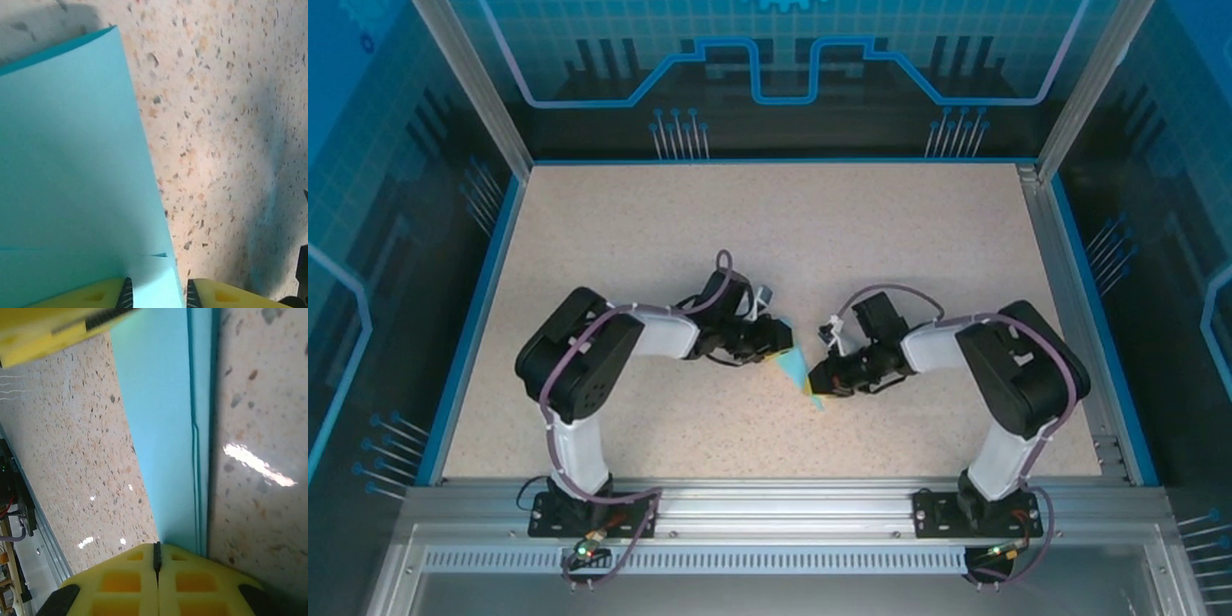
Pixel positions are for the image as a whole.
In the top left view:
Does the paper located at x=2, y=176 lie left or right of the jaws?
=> left
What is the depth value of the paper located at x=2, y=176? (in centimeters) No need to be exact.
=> 7
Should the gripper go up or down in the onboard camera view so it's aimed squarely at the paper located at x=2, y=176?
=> up
